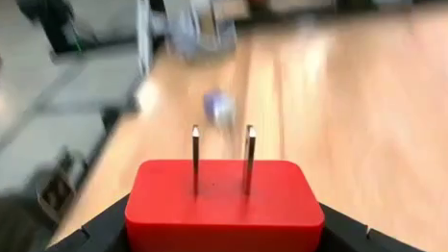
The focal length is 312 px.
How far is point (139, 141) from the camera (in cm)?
41.2
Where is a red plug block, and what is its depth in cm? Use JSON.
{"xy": [224, 203], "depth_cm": 7.6}
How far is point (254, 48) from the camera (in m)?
0.539
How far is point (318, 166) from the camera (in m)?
0.312
